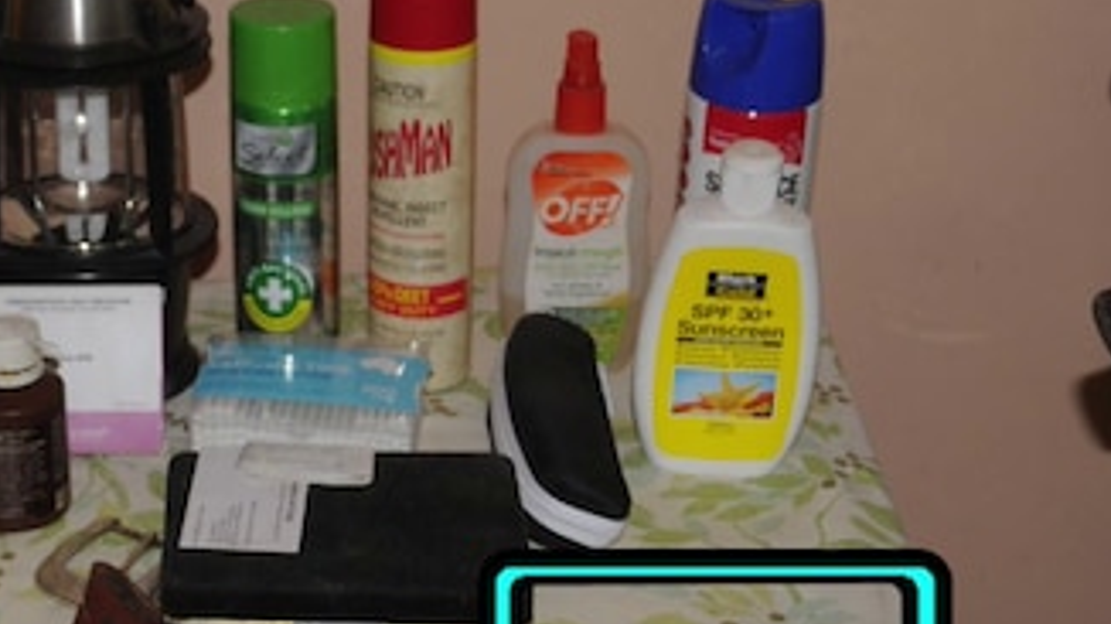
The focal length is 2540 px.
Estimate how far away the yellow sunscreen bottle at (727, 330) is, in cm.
124.6
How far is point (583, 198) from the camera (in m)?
1.343
